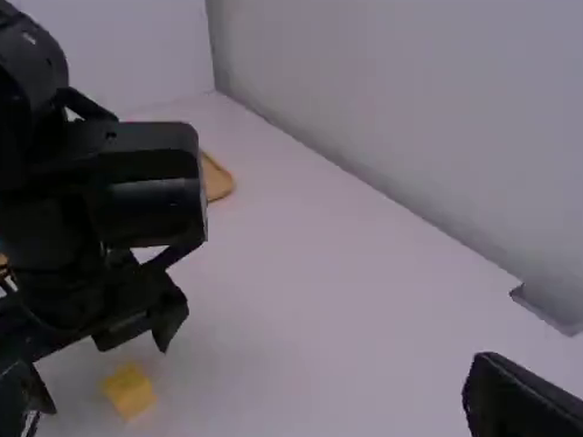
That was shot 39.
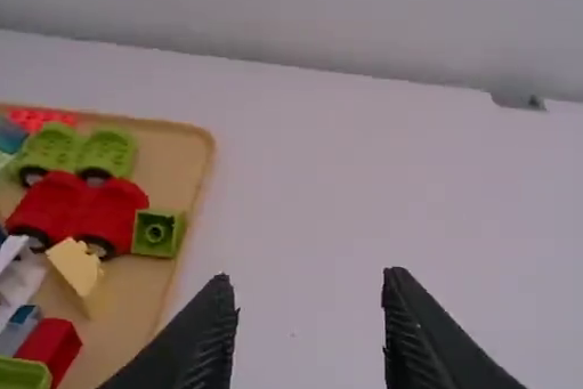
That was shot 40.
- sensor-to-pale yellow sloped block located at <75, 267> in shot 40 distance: 0.300 meters.
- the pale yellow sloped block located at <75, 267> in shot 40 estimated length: 0.047 meters.
